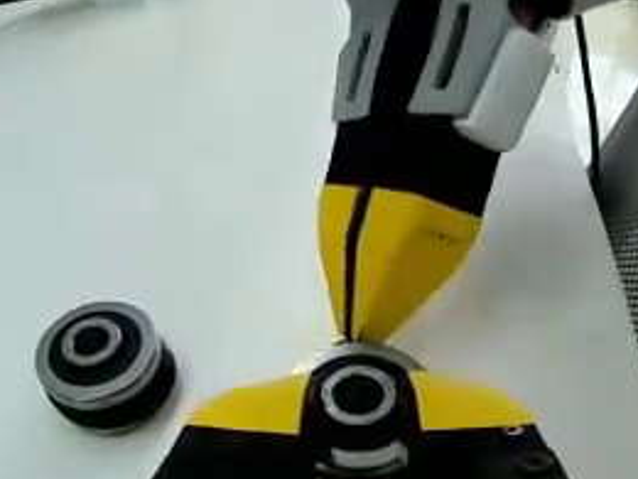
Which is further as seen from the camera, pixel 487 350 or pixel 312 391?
pixel 487 350

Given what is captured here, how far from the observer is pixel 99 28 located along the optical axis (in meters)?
0.565

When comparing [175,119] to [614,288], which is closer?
[614,288]

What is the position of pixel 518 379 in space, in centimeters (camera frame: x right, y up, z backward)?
(6.0, -4.6, -15.0)

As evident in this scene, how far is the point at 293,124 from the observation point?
12.01 inches

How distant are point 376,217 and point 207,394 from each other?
76 millimetres

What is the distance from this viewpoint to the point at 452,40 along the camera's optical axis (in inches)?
5.05

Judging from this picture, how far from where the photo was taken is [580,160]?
0.820 feet

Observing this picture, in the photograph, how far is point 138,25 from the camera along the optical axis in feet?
1.828

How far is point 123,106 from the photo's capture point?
13.59 inches

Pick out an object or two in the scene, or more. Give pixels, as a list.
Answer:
- dark rubber ring (109, 416)

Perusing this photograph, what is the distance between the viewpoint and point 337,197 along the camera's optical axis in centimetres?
15.9

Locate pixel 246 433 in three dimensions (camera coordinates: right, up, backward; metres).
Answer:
(-0.014, -0.037, -0.092)

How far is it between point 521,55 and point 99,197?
213mm

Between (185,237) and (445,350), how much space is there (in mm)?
119

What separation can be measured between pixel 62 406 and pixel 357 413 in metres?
0.086

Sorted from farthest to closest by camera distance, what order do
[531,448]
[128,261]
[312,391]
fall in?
[128,261]
[312,391]
[531,448]

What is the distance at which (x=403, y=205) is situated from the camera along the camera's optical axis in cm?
13.1
